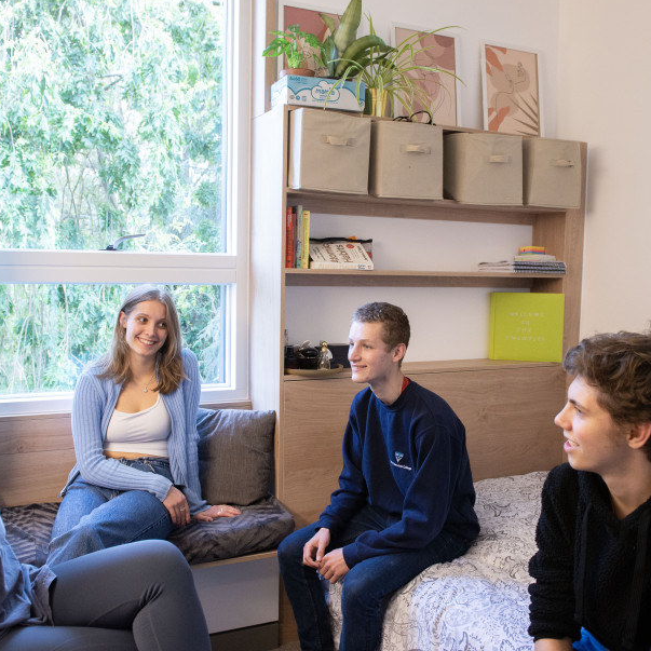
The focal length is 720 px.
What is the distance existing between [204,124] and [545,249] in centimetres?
163

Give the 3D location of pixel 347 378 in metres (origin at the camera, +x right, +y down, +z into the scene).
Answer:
(0.08, 0.20, 2.71)

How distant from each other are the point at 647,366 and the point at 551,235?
2.10 meters

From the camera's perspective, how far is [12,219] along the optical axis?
8.18ft

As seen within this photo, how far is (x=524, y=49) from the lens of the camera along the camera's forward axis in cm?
330

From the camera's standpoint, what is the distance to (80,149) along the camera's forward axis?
2.59m

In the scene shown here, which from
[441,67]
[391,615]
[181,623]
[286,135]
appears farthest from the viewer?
[441,67]

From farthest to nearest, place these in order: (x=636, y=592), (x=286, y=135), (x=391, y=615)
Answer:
(x=286, y=135) → (x=391, y=615) → (x=636, y=592)

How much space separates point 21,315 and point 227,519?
102 centimetres

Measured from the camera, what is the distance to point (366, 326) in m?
2.17

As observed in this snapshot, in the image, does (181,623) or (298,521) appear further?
(298,521)

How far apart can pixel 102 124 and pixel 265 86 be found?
0.62 meters

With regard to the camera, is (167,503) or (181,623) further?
(167,503)

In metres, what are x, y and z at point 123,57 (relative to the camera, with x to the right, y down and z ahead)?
(-0.74, -0.98, 2.63)

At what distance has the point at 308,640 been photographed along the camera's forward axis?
2236mm

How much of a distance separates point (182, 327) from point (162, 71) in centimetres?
96

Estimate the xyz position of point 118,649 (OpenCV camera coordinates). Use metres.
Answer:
(-0.44, 0.69, 1.54)

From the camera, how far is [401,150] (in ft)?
8.71

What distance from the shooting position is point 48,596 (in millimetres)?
1602

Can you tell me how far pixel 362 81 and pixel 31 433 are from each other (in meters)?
1.74

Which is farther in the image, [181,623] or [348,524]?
[348,524]

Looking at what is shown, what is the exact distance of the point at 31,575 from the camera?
1.69 m

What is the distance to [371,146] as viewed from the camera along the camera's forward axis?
2.70 meters
